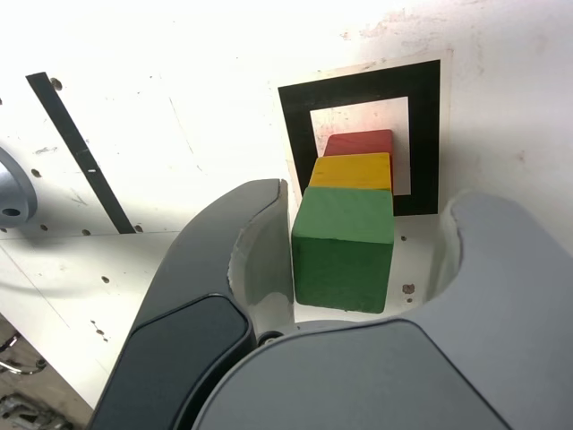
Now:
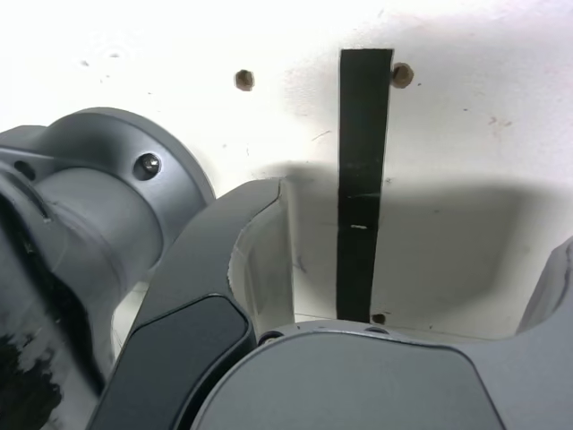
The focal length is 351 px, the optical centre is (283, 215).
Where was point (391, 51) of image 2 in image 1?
[45, 73]
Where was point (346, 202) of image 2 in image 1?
[77, 157]
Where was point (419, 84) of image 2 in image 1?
[66, 87]
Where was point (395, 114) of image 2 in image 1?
[66, 104]
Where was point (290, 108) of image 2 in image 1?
[23, 111]
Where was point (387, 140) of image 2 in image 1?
[72, 119]
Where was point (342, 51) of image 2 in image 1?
[26, 77]
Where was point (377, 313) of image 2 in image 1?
[135, 225]
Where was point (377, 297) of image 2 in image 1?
[128, 215]
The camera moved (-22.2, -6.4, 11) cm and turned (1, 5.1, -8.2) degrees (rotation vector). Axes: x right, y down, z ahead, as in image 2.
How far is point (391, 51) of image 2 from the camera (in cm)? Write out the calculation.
Match in image 1: (45, 73)
Lens distortion: small
With the camera's turn undone = (45, 73) rotated by (-1, -5.1, 8.2) degrees = (23, 35)
Shift in x = 23 − 391 = -368 px
Pixels from centre = 23 − 283 = -260 px
Depth = (focal length × move right − pixels from centre × move ahead) ÷ shift = (351 × (-22.2) − (-260) × 11) ÷ (-368) = (-7792.2 − (-2860)) ÷ (-368) = -4932.2 ÷ (-368) = 13.4 cm
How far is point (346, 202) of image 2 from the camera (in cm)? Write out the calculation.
Match in image 1: (77, 157)
Lens distortion: small
With the camera's turn undone = (77, 157) rotated by (-1, -5.1, 8.2) degrees = (44, 127)
Shift in x = 44 − 346 = -302 px
Pixels from centre = 44 − 283 = -239 px
Depth = (focal length × move right − pixels from centre × move ahead) ÷ shift = (351 × (-22.2) − (-239) × 11) ÷ (-302) = (-7792.2 − (-2629)) ÷ (-302) = -5163.2 ÷ (-302) = 17.1 cm
